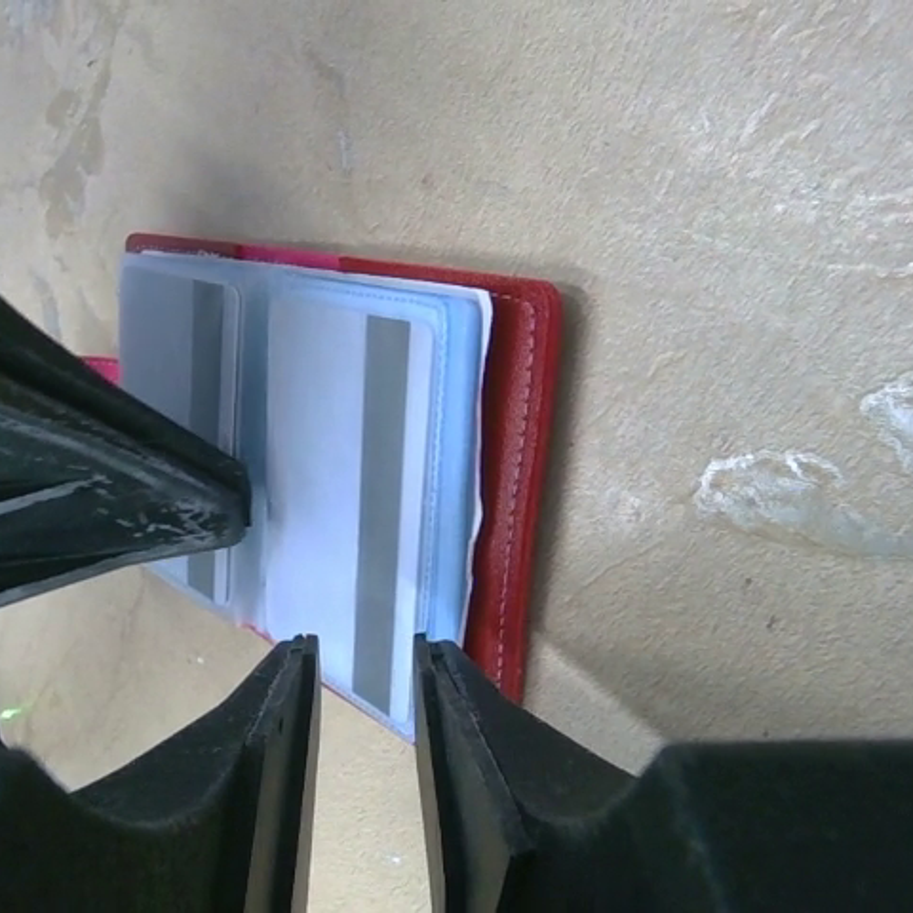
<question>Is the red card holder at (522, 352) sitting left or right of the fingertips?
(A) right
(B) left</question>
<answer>A</answer>
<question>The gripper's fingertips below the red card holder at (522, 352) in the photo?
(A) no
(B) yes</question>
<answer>B</answer>
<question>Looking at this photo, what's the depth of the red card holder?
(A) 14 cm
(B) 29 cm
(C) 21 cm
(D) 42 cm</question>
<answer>A</answer>
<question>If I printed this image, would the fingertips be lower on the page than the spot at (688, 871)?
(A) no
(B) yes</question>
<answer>A</answer>
